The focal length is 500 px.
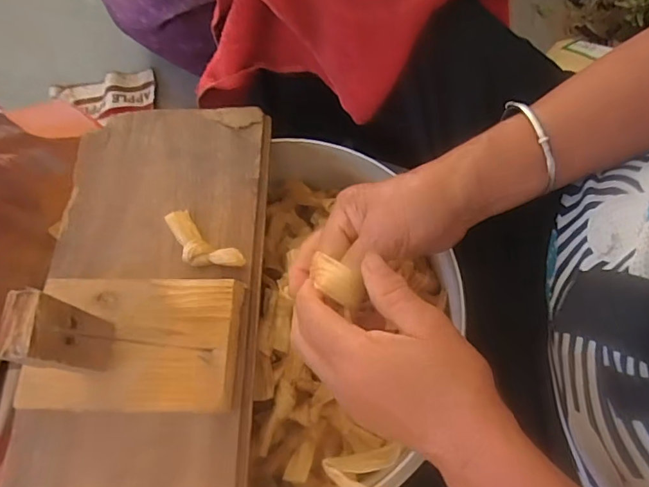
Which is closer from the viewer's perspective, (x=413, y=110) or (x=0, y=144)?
(x=413, y=110)

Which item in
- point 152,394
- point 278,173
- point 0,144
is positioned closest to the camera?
point 152,394

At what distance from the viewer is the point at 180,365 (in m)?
0.36

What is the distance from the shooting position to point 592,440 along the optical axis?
0.30 metres

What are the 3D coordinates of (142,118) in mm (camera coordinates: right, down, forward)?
(-151, -108, 442)

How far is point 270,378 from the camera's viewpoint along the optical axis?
1.347 ft

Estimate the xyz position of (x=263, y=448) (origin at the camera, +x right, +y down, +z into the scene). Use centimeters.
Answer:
(-4.4, 15.6, 41.0)

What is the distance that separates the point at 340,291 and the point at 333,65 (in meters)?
0.19

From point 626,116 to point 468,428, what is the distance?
0.733 feet

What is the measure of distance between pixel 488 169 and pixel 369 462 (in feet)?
0.71

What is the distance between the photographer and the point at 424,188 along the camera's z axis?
31.0 centimetres

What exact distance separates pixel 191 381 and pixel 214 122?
0.21m

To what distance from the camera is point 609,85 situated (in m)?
0.31

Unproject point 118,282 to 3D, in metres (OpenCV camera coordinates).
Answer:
(-0.147, 0.026, 0.391)

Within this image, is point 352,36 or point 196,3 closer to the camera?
point 352,36

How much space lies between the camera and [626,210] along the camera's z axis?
289mm

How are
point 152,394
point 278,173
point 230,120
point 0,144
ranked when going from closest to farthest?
point 152,394, point 230,120, point 278,173, point 0,144

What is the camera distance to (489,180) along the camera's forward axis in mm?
311

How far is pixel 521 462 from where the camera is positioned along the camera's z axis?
0.821 ft

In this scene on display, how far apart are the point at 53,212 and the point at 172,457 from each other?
0.42 m

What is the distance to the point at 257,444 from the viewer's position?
0.41 m

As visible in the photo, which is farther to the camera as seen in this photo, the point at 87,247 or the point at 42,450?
the point at 87,247

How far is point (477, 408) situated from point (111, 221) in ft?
1.02
